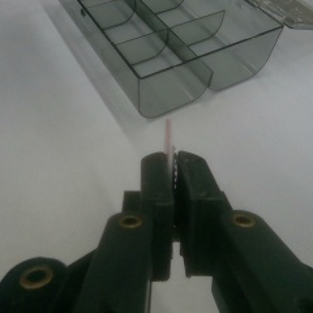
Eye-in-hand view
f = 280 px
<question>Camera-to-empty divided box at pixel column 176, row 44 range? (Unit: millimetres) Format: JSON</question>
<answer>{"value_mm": 237}</answer>
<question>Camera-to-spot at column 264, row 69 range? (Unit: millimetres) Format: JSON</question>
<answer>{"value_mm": 252}</answer>
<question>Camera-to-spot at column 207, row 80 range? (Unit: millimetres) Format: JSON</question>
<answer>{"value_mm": 212}</answer>
